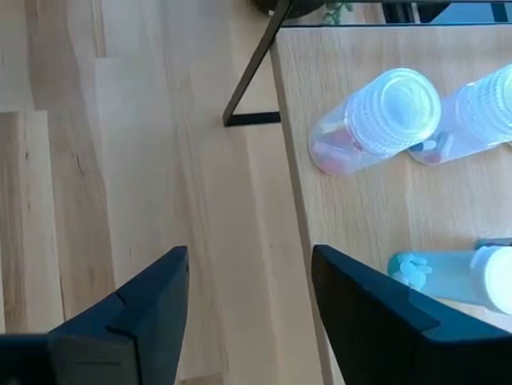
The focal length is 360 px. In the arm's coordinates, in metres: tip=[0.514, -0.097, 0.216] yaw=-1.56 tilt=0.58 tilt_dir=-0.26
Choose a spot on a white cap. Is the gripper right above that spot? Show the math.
White cap: pixel (504, 270)
Where the gripper would land: (191, 265)
Error right in the image ≈ 0.102 m
Error up in the image ≈ -0.003 m
Image right, in the arm's axes = (cos(yaw), sin(yaw)) = (cos(-1.56), sin(-1.56)) = (0.011, -1.000)
Image up, in the arm's axes = (-sin(yaw), cos(yaw)) = (1.000, 0.011)
Move = error right × image right + error up × image up = 0.102 × (0.011, -1.000) + (-0.003) × (1.000, 0.011) = (-0.002, -0.102) m
New position = tip + move = (0.514, -0.097) + (-0.002, -0.102) = (0.512, -0.199) m
Length of the move = √((-0.002)² + (-0.102)²) = 0.102 m
Lined up (within 0.02 m)? 0.102 ≥ 0.02, so no
